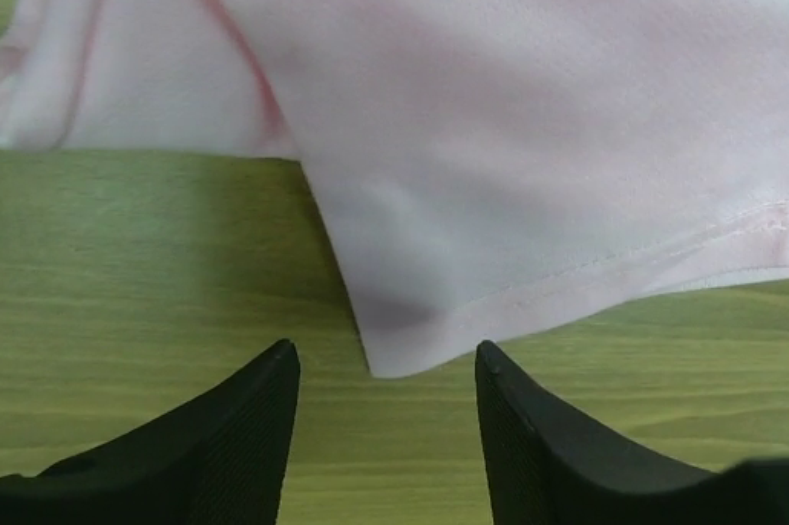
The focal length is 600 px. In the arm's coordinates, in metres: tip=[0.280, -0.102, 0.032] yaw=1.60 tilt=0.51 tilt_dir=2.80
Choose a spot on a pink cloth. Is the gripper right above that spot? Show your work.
Pink cloth: pixel (546, 179)
Spot straight below the gripper: (371, 319)
Error right in the image ≈ 0.046 m
Error up in the image ≈ 0.039 m
Image right, in the arm's axes = (cos(yaw), sin(yaw)) = (cos(1.60), sin(1.60)) = (-0.029, 1.000)
Image up, in the arm's axes = (-sin(yaw), cos(yaw)) = (-1.000, -0.029)
Move = error right * image right + error up * image up = 0.046 * (-0.029, 1.000) + 0.039 * (-1.000, -0.029) = (-0.040, 0.045) m
Target = tip + move = (0.280, -0.102) + (-0.040, 0.045) = (0.240, -0.057) m
Distance to move = sqrt((-0.040)^2 + 0.045^2) = 0.060 m
Lined up (within 0.02 m)? 0.060 >= 0.02, so no
